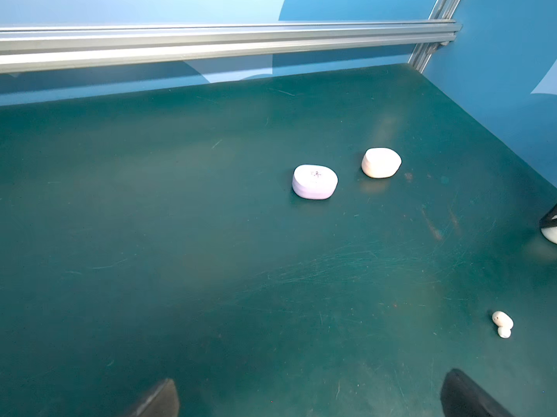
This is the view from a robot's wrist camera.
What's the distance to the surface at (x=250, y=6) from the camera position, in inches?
Roughly 17.2 in from the viewpoint.
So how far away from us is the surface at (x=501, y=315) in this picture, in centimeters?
Roughly 27.2 cm.
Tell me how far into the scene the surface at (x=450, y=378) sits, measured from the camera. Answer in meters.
Maybe 0.077 m.
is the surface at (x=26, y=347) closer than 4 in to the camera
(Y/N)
N
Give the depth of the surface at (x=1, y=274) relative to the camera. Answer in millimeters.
About 250 mm.
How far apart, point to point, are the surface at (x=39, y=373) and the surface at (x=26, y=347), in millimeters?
Somewhere around 24 mm.
